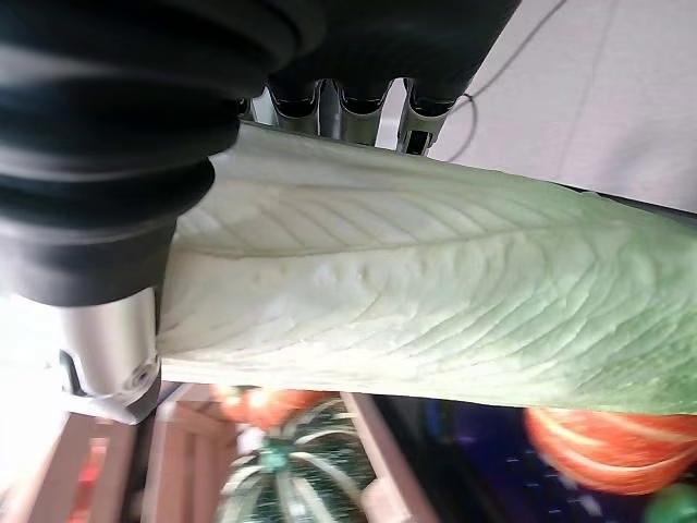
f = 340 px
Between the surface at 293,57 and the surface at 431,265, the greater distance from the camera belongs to the surface at 431,265.
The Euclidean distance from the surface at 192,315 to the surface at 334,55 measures 2.7 in.
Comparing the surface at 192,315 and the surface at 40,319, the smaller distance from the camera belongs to the surface at 40,319.
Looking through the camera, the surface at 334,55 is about 3.0 in away.
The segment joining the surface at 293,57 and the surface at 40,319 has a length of 2.5 in.
